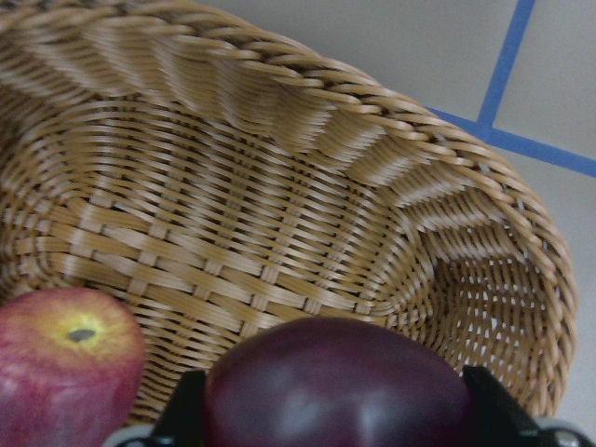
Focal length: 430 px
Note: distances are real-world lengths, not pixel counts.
How much distance lies between the point at (320, 310) and the point at (111, 417), point to point? Answer in a sentence.
Answer: The point at (111, 417) lies at a distance from the point at (320, 310) of about 12.1 cm.
For my depth test, please say which of the point at (320, 310) and the point at (467, 144) is the farther object. Answer in a sentence.
Answer: Between the point at (320, 310) and the point at (467, 144), the object deeper in the scene is the point at (320, 310).
How far do you reckon the point at (145, 326) is from the point at (467, 144)? Answer in a sentence.
Answer: The Euclidean distance from the point at (145, 326) to the point at (467, 144) measures 19.4 cm.
